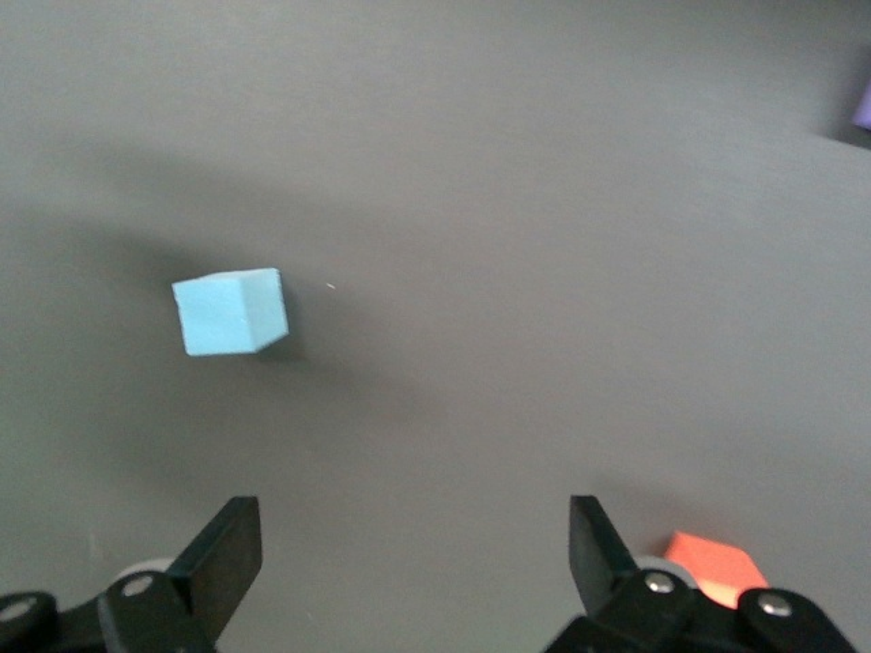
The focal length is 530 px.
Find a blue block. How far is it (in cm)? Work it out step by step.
Location: (232, 312)
Edges: (181, 322), (283, 304)
Size in the image = √((283 - 181)² + (322 - 304)²) = 104 px
Real size ≈ 8.3 cm
Distance = focal length · real size / size in the image = 530 · 8.3 / 104 = 42.3 cm
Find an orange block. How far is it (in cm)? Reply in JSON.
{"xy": [721, 567], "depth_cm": 43.3}
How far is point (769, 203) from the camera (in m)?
0.40
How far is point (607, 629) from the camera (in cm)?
8.7
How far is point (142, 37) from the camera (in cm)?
43.2
